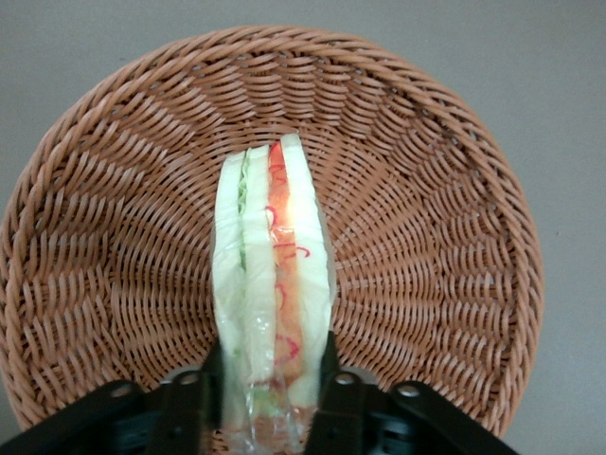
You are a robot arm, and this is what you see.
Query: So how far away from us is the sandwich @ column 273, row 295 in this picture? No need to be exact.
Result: About 15 cm
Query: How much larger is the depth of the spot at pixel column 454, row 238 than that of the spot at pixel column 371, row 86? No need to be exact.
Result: About 3 cm
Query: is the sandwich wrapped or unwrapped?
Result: Wrapped in clear plastic
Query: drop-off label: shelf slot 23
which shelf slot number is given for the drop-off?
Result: Slot 23
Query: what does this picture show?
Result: A black gripper with a wrapped sandwich between its fingers over a round woven basket.
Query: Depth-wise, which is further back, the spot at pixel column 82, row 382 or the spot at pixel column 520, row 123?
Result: The spot at pixel column 520, row 123
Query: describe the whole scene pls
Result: A round brown wicker basket sits on a plain grey surface and fills most of the view. A white-bread sandwich in clear wrap, with green and orange-red filling, is between two black gripper fingers at the bottom edge.
